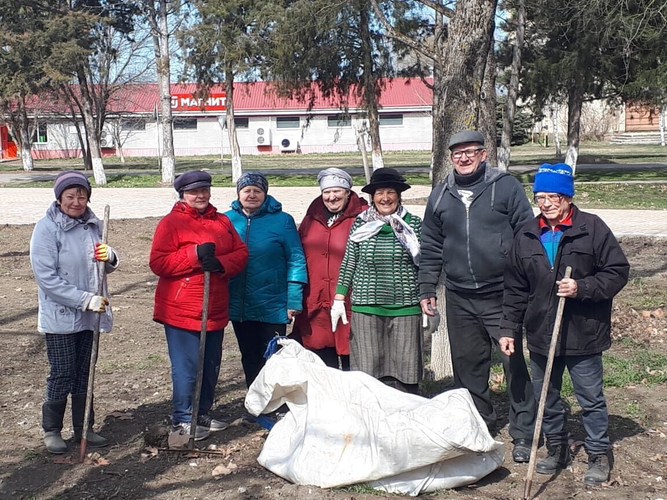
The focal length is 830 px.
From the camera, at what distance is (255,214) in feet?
16.8

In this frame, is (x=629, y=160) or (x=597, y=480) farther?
(x=629, y=160)

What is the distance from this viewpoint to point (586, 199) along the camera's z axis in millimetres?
19297

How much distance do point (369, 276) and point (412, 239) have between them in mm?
325

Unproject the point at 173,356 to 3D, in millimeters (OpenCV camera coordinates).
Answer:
(-917, 614, 4785)

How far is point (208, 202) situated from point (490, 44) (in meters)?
2.47

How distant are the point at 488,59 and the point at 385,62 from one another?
816 inches

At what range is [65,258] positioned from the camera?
457 centimetres

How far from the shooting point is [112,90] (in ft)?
104

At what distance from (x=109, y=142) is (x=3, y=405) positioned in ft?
164

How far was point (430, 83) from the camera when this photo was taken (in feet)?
165

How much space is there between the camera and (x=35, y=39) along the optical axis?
26.4 metres

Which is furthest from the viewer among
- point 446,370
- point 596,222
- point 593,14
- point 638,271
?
point 593,14

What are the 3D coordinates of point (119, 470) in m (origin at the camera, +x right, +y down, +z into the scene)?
(-1.15, 1.19, 4.49)

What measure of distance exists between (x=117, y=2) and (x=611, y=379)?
2705cm

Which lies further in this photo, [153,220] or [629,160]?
[629,160]

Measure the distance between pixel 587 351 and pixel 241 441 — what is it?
6.86 ft

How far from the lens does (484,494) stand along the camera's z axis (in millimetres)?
4105

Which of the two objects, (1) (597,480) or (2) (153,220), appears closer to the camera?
(1) (597,480)

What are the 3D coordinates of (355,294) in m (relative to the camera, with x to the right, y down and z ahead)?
(0.13, 0.26, 4.83)

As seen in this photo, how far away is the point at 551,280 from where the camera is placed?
4.12m

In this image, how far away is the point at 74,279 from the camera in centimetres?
461

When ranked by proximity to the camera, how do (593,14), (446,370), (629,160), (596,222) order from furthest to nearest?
(629,160), (593,14), (446,370), (596,222)
